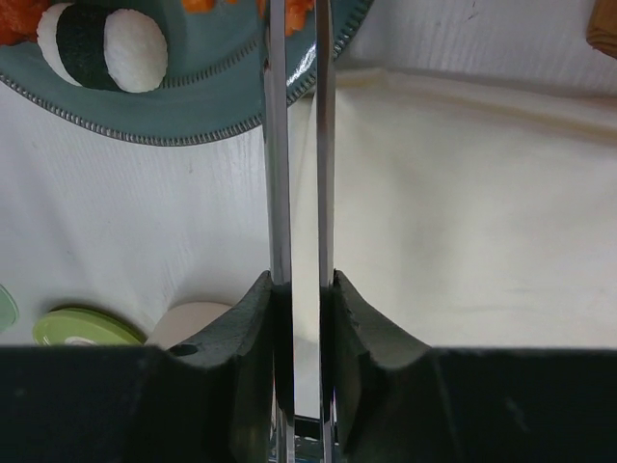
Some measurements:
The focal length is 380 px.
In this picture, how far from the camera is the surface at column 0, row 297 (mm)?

329 mm

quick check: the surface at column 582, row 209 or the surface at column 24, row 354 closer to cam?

the surface at column 24, row 354

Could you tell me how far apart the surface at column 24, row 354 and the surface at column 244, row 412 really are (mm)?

31 mm

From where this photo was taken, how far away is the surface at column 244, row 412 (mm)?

55 mm

